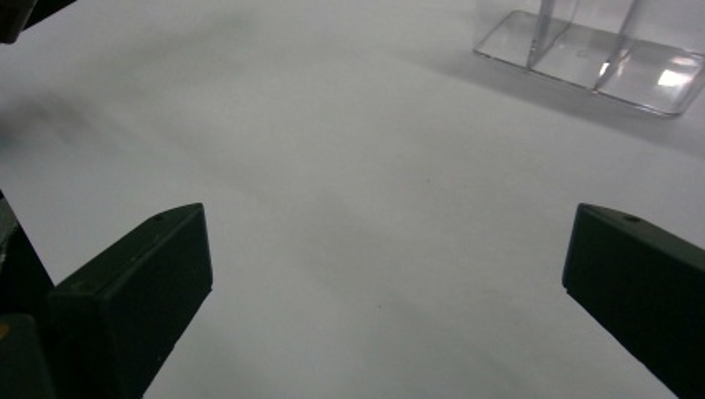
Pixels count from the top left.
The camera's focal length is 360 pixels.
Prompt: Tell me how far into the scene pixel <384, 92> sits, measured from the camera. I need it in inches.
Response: 10 inches.

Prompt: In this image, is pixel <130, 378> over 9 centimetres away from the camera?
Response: Nope.

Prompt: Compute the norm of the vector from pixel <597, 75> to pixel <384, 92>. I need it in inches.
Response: 5 inches.

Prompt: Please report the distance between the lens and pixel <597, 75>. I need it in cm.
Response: 21 centimetres.

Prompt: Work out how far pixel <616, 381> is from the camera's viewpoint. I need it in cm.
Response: 14 centimetres.

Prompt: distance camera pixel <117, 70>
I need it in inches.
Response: 14 inches.

